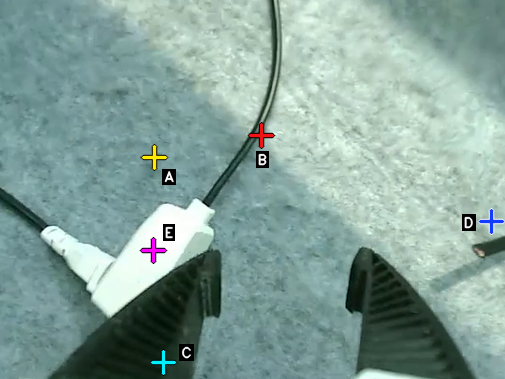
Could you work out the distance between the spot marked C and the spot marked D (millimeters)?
Approximately 155 millimetres
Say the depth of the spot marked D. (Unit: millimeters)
Approximately 177 millimetres
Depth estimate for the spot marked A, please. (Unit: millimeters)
Approximately 188 millimetres
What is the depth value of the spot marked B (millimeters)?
Approximately 184 millimetres
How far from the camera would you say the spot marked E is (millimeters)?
Approximately 154 millimetres
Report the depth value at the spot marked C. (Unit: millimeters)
Approximately 79 millimetres
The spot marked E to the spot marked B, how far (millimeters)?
Approximately 69 millimetres
